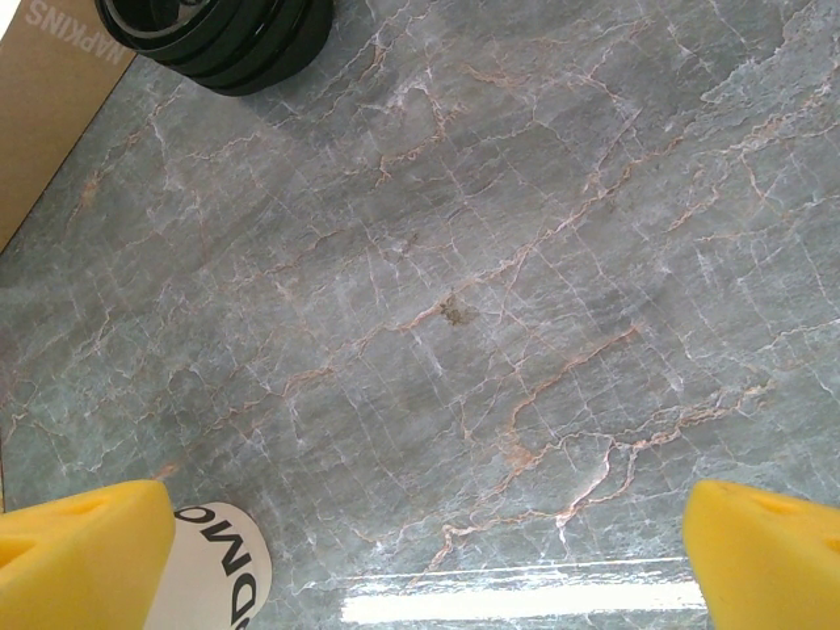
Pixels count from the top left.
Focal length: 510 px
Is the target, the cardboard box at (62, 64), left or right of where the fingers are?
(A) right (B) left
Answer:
(B) left
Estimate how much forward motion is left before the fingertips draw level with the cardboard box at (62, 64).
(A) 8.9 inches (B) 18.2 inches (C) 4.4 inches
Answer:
(A) 8.9 inches
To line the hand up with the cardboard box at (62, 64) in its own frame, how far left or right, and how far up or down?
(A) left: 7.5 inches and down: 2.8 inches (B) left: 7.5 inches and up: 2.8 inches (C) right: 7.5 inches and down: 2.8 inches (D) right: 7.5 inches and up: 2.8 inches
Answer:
(B) left: 7.5 inches and up: 2.8 inches
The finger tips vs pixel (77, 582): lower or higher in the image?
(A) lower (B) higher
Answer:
(B) higher
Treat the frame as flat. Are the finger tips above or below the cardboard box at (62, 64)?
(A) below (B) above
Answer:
(A) below
